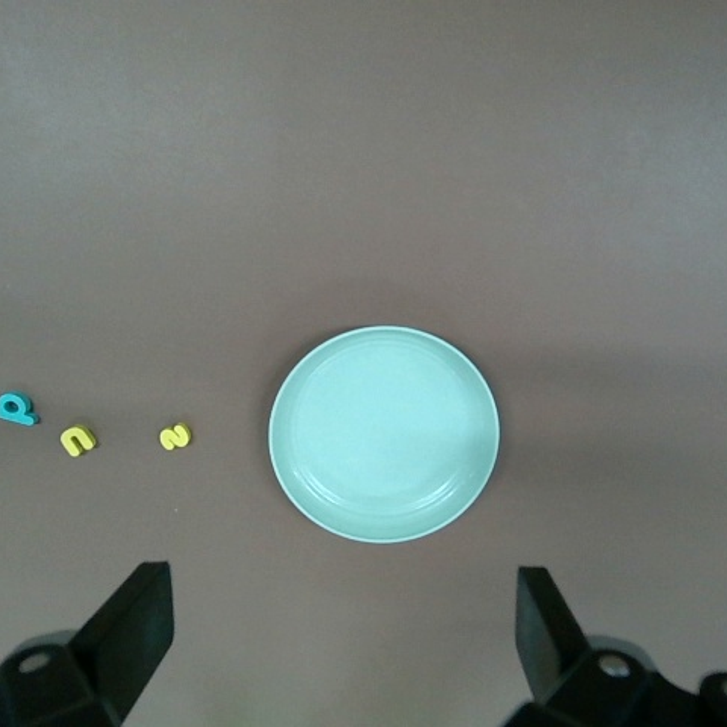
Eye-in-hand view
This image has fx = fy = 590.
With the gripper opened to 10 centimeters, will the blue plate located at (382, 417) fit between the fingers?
No
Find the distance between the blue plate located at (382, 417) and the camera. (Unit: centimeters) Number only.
52.3
